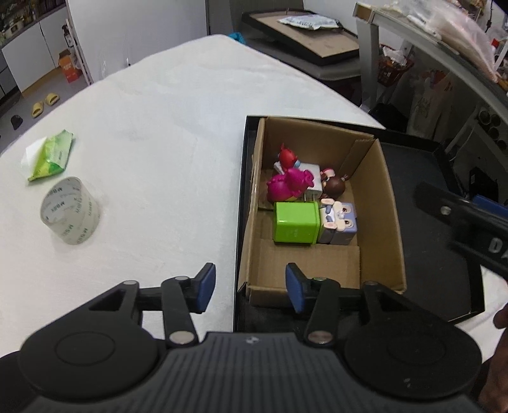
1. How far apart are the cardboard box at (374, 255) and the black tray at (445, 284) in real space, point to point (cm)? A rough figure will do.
18 cm
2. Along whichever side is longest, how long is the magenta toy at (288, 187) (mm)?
61 mm
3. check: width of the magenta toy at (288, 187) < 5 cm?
Yes
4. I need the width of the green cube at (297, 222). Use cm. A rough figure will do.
5 cm
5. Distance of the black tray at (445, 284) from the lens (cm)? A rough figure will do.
27 cm
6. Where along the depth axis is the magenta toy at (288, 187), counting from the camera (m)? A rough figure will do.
0.28 m
